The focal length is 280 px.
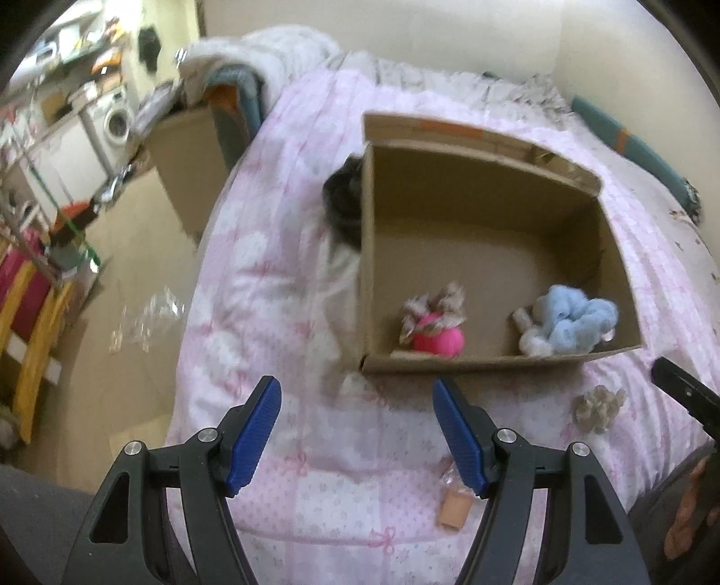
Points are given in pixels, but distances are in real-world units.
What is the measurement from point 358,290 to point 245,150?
0.355 meters

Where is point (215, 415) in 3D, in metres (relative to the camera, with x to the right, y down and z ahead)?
(-0.124, 0.096, 0.207)

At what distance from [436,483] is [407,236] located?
0.249m

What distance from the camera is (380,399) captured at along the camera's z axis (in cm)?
22.2

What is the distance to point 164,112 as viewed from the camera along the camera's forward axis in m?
0.491

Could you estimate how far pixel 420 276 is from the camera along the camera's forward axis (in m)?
0.282

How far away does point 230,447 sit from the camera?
0.230ft

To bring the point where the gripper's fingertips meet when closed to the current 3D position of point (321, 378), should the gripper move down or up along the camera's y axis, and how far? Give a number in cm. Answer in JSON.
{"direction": "down", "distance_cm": 2.7}

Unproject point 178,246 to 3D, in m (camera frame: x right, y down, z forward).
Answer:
(-0.779, -0.260, 1.015)

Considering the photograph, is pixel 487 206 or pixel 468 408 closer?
pixel 468 408

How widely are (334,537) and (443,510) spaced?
0.286ft

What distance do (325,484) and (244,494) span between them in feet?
0.211

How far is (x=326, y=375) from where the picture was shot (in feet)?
0.755

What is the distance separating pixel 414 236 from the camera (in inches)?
11.74

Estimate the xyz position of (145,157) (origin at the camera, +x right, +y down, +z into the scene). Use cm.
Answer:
(-189.9, -133.9, 167.4)

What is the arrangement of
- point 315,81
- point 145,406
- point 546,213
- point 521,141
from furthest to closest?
point 145,406 > point 315,81 > point 521,141 > point 546,213

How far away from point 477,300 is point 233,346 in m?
0.251

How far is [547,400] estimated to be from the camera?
214 millimetres

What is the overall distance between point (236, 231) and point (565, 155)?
2.902 feet

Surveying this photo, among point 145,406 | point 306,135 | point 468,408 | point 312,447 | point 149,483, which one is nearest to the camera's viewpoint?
point 149,483

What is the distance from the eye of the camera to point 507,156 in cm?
35.2

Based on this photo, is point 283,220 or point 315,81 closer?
point 283,220

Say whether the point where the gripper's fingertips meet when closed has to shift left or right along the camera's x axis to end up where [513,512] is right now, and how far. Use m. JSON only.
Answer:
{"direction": "right", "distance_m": 0.036}

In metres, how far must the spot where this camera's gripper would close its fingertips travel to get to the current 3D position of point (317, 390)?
0.104

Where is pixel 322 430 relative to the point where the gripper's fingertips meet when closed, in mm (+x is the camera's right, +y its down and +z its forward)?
(-28, 66, 76)

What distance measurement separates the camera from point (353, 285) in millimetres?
287

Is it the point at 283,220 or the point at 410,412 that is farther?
the point at 283,220
